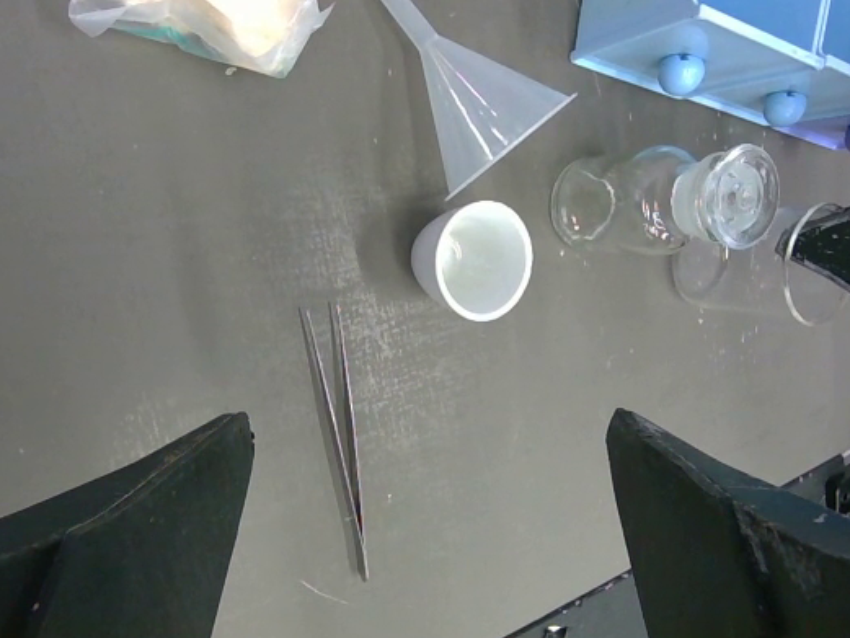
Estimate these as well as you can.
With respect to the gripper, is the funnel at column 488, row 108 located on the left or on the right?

Right

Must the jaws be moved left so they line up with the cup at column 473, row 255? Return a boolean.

False

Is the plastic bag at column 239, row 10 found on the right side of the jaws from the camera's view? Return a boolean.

False

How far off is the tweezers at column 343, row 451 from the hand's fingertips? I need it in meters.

0.131 meters

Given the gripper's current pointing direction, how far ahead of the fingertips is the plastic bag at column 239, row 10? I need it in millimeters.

121 millimeters

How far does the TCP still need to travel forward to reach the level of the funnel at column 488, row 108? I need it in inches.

5.4 inches

